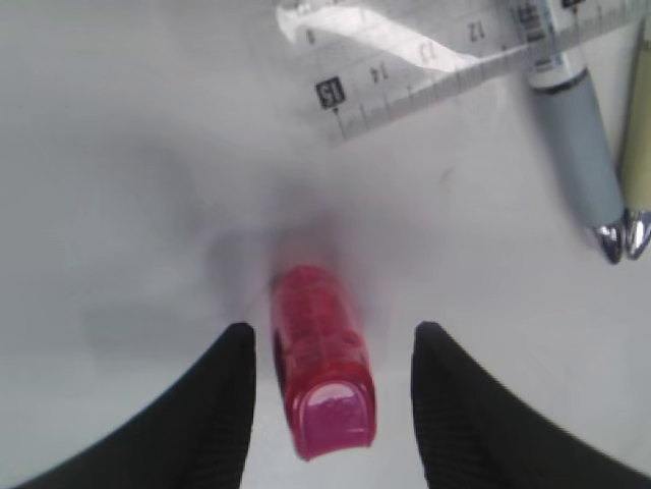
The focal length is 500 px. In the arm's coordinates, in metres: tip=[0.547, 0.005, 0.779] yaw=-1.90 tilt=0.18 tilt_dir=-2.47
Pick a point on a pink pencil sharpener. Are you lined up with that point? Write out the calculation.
Pink pencil sharpener: at (319, 356)
Spot straight below the gripper: (335, 360)
Gap right in the image: about -0.005 m
Gap up in the image: about 0.016 m
Image right, in the arm's axes = (cos(yaw), sin(yaw)) = (cos(-1.90), sin(-1.90)) = (-0.323, -0.946)
Image up, in the arm's axes = (-sin(yaw), cos(yaw)) = (0.946, -0.323)
Move = gap right * image right + gap up * image up = -0.005 * (-0.323, -0.946) + 0.016 * (0.946, -0.323) = (0.017, 0.000) m
New position = tip + move = (0.547, 0.005) + (0.017, 0.000) = (0.564, 0.005) m
Length of the move = sqrt(0.017^2 + 0.000^2) = 0.017 m
Lined up (within 0.02 m)? 0.017 < 0.02, so yes
